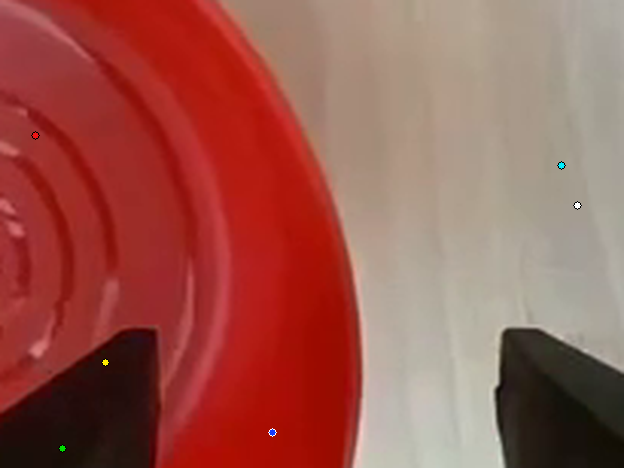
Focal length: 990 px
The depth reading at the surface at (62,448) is 76 mm.
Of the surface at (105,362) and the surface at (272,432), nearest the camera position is the surface at (105,362).
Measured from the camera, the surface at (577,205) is 152 mm away.
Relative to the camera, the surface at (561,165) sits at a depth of 150 mm.
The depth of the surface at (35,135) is 140 mm.
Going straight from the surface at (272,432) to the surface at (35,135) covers 54 mm.
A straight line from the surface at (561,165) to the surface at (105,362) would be 85 mm long.
